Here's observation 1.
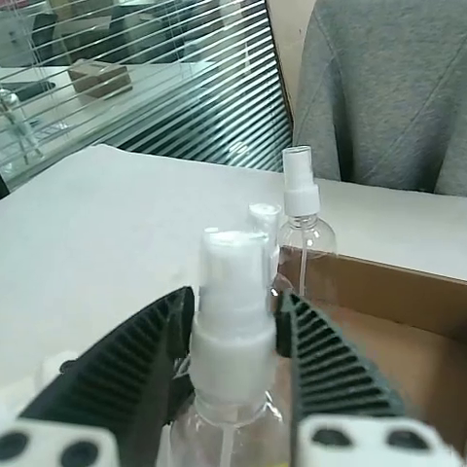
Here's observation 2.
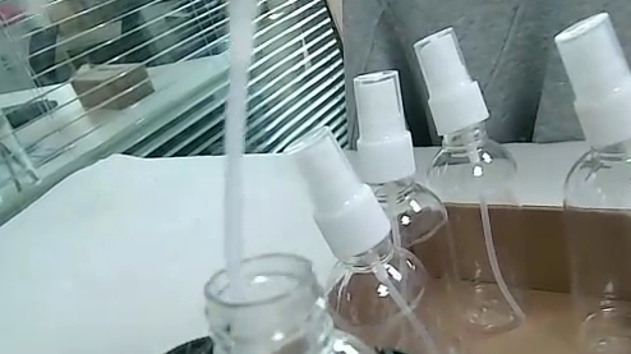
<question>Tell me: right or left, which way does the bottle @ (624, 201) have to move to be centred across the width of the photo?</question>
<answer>left</answer>
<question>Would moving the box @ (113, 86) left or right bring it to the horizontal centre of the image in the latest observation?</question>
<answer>right</answer>
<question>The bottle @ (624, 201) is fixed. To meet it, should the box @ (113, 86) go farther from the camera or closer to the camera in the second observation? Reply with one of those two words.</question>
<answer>closer</answer>
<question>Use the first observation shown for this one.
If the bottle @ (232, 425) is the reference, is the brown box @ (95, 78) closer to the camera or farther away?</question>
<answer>farther</answer>
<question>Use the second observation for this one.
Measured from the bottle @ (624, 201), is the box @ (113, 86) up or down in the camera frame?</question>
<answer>up</answer>
